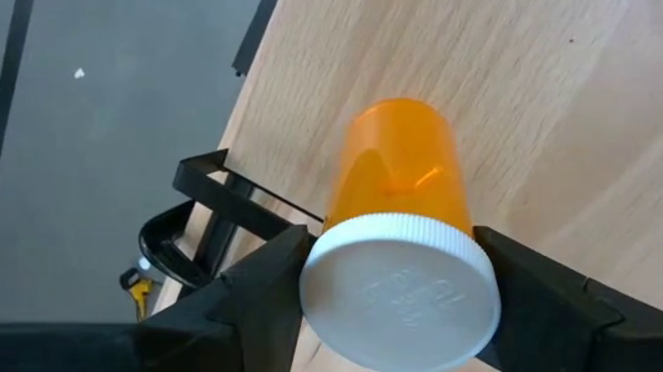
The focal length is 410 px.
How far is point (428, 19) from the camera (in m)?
0.148
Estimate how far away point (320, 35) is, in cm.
15.8
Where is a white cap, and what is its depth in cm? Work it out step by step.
Position in the image: (400, 290)
Edge pixels: (301, 294), (498, 294)
Size in pixels = 498 - 301 = 197 px
True size ~ 4.1 cm
Distance from the camera = focal length * true size / size in pixels = 410 * 4.1 / 197 = 8.5 cm
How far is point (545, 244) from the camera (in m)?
0.155
